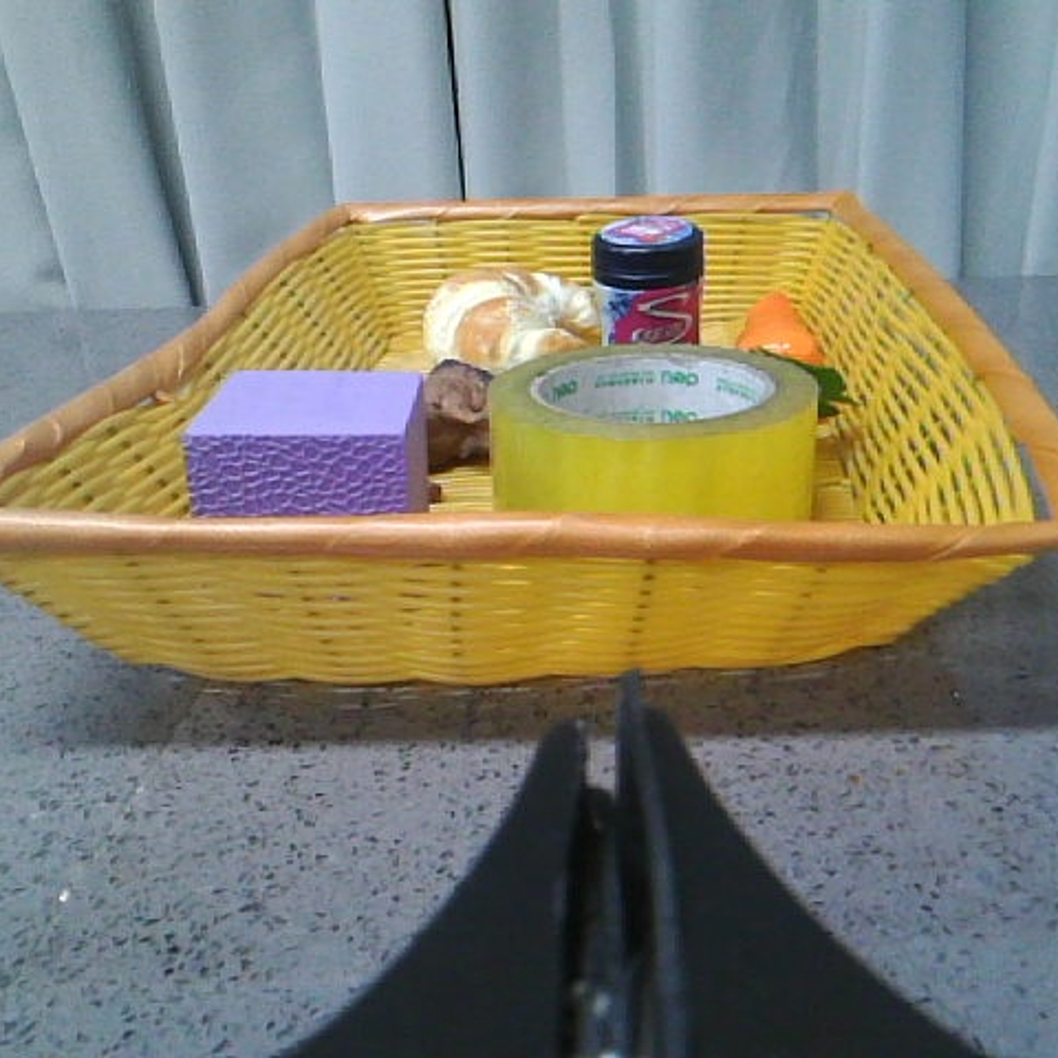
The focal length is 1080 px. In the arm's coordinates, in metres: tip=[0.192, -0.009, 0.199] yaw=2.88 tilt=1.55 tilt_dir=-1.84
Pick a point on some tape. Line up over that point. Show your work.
Tape: pixel (655, 428)
Going straight down, the gripper lands: below the picture
Offset right in the picture ≈ 0.014 m
Offset up in the picture ≈ 0.209 m
Picture right, in the arm's axes = (cos(yaw), sin(yaw)) = (cos(2.88), sin(2.88)) = (-0.966, 0.259)
Picture up, in the arm's axes = (-sin(yaw), cos(yaw)) = (-0.259, -0.966)
Move = offset right × picture right + offset up × picture up = 0.014 × (-0.966, 0.259) + 0.209 × (-0.259, -0.966) = (-0.068, -0.198) m
Goal = tip + move = (0.192, -0.009) + (-0.068, -0.198) = (0.124, -0.207) m
Length of the move = √((-0.068)² + (-0.198)²) = 0.209 m
Lined up to begin with (within 0.02 m)? 0.209 ≥ 0.02, so no
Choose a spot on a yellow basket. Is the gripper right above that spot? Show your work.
Yellow basket: pixel (552, 598)
Going straight down, the gripper lands: below the picture
Offset right in the picture ≈ -0.017 m
Offset up in the picture ≈ 0.139 m
Picture right, in the arm's axes = (cos(yaw), sin(yaw)) = (cos(2.88), sin(2.88)) = (-0.966, 0.259)
Picture up, in the arm's axes = (-sin(yaw), cos(yaw)) = (-0.259, -0.966)
Move = offset right × picture right + offset up × picture up = -0.017 × (-0.966, 0.259) + 0.139 × (-0.259, -0.966) = (-0.020, -0.139) m
Goal = tip + move = (0.192, -0.009) + (-0.020, -0.139) = (0.172, -0.148) m
Length of the move = √((-0.020)² + (-0.139)²) = 0.140 m
Lined up (within 0.02 m)? 0.140 ≥ 0.02, so no
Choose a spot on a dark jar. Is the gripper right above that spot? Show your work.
Dark jar: pixel (651, 283)
Going straight down, the gripper lands: below the picture
Offset right in the picture ≈ 0.021 m
Offset up in the picture ≈ 0.355 m
Picture right, in the arm's axes = (cos(yaw), sin(yaw)) = (cos(2.88), sin(2.88)) = (-0.966, 0.259)
Picture up, in the arm's axes = (-sin(yaw), cos(yaw)) = (-0.259, -0.966)
Move = offset right × picture right + offset up × picture up = 0.021 × (-0.966, 0.259) + 0.355 × (-0.259, -0.966) = (-0.112, -0.337) m
Goal = tip + move = (0.192, -0.009) + (-0.112, -0.337) = (0.080, -0.346) m
Length of the move = √((-0.112)² + (-0.337)²) = 0.355 m
Lined up (within 0.02 m)? 0.355 ≥ 0.02, so no
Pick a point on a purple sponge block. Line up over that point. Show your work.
Purple sponge block: pixel (307, 441)
Going straight down, the gripper lands: below the picture
Offset right in the picture ≈ -0.083 m
Offset up in the picture ≈ 0.187 m
Picture right, in the arm's axes = (cos(yaw), sin(yaw)) = (cos(2.88), sin(2.88)) = (-0.966, 0.259)
Picture up, in the arm's axes = (-sin(yaw), cos(yaw)) = (-0.259, -0.966)
Move = offset right × picture right + offset up × picture up = -0.083 × (-0.966, 0.259) + 0.187 × (-0.259, -0.966) = (0.032, -0.202) m
Goal = tip + move = (0.192, -0.009) + (0.032, -0.202) = (0.224, -0.211) m
Length of the move = √(0.032² + (-0.202)²) = 0.205 m
Lined up to begin with (within 0.02 m)? 0.205 ≥ 0.02, so no
